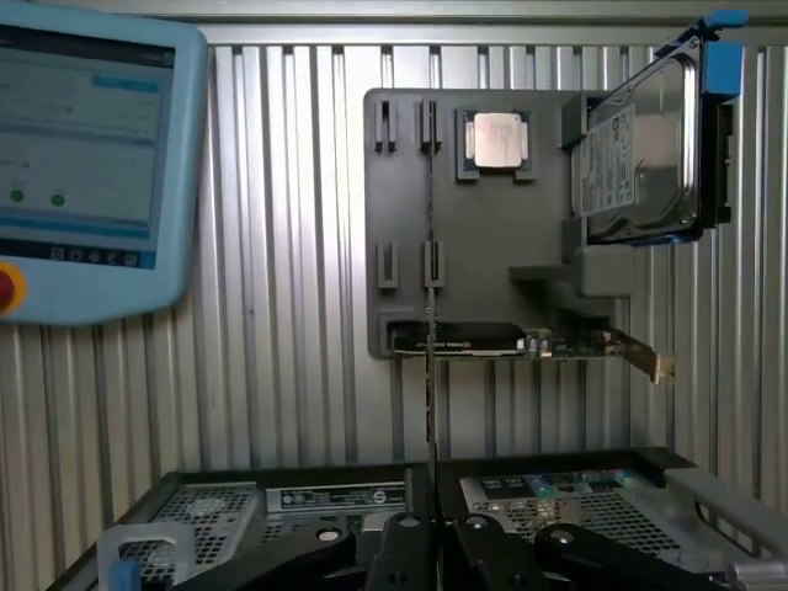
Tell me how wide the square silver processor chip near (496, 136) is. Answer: 49 mm.
